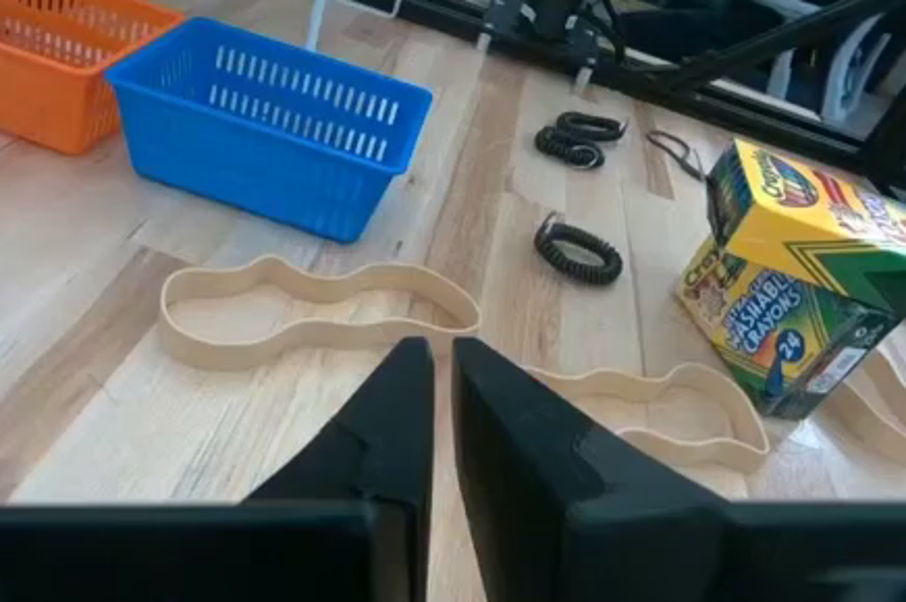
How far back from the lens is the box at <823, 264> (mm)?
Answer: 290 mm
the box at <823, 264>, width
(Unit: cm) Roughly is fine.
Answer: 11 cm
